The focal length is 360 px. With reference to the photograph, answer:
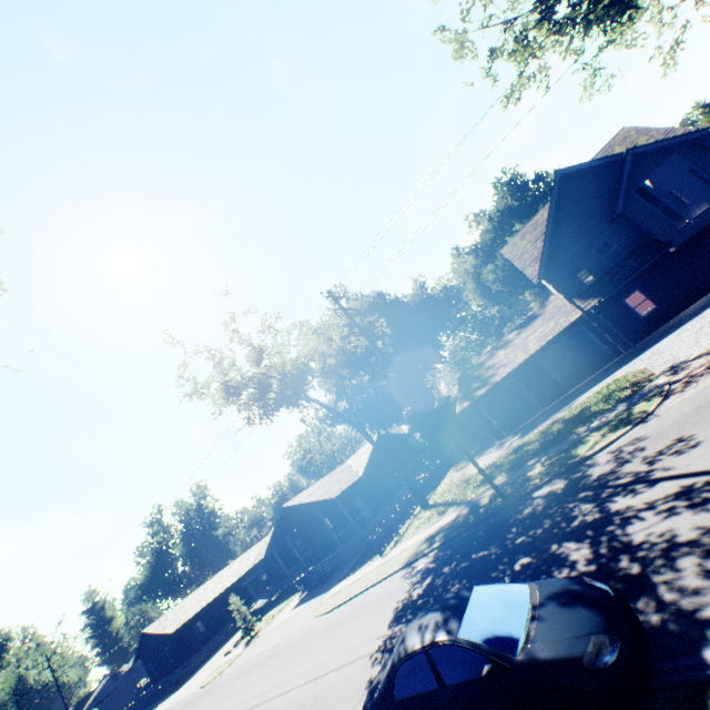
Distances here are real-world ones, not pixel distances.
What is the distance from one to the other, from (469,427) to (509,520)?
106 ft

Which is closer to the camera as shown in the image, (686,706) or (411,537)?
(686,706)

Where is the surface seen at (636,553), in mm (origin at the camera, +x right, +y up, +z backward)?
(5387, -3794, -6801)

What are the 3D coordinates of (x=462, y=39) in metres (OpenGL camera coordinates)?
(5.11, 15.06, -16.94)

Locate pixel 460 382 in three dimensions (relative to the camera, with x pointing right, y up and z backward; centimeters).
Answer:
(931, -239, -3119)

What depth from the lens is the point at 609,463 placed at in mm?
10820

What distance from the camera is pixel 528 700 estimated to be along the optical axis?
4746 millimetres

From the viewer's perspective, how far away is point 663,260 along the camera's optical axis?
20.9 meters

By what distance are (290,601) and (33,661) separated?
9347 cm

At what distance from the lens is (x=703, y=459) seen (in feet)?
25.3

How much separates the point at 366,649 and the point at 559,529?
747cm

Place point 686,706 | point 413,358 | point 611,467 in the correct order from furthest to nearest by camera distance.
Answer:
1. point 413,358
2. point 611,467
3. point 686,706

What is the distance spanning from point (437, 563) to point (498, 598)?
347 inches

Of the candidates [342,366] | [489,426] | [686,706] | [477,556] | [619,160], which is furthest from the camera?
[342,366]

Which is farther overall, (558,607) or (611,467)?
(611,467)

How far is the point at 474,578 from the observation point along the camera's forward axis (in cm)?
1060

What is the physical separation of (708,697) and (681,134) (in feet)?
82.5

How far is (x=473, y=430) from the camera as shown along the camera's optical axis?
4338cm

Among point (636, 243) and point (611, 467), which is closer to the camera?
point (611, 467)

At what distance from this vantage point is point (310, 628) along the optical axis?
18.9m

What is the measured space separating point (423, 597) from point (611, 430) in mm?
8756

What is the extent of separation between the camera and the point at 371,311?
55.7m

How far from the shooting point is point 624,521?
7.87 meters
